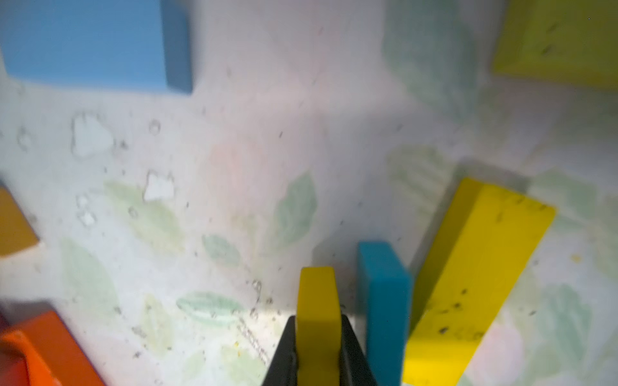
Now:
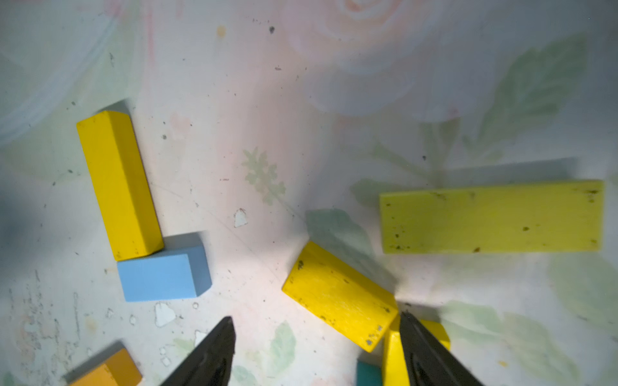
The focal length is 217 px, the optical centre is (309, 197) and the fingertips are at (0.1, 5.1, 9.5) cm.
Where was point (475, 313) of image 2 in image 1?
[571, 190]
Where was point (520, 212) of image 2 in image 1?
out of view
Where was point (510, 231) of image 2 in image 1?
out of view
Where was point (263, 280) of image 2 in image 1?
[287, 100]
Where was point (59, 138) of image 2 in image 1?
out of view
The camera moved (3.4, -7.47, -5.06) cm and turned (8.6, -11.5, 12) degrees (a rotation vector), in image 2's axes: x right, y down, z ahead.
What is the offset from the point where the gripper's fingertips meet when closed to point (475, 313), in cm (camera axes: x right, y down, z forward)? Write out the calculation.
Same point in image 1: (571, 190)
Lens distortion: small
With the camera's turn undone = (571, 190) rotated by (-8.6, 11.5, -12) degrees = (701, 148)
Shift in x = 701 − 475 = 226 px
Pixels from centre = 701 − 309 = 392 px
Depth = (focal length × move right − pixels from centre × move ahead) / shift = (217 × 3.4 − 392 × (-5.06)) / 226 = (737.8 − (-1983.52)) / 226 = 2721.32 / 226 = 12.0 cm
Right of the camera ≈ 9.1 cm
Down from the camera ≈ 6.0 cm
From the fingertips = (right, down, depth) − fingertips = (9.1, 6.0, 12.0) − (0.1, 5.1, 9.5) = (9.0, 0.9, 2.5) cm
Would closing now pinch that exact spot? no
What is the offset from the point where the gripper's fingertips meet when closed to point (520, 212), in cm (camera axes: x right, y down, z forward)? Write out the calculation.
Same point in image 1: out of view, so can't triangulate
Depth ≈ 9.8 cm
Right of the camera = (x − centre x) × depth / focal length = (520 − 309) × 9.8 / 217 = 9.5 cm
Down from the camera = (y − centre y) × depth / focal length = (212 − 197) × 9.8 / 217 = 0.7 cm
From the fingertips = (right, down, depth) − fingertips = (9.5, 0.7, 9.8) − (0.1, 5.1, 9.5) = (9.4, -4.4, 0.3) cm
Would closing now pinch that exact spot? no
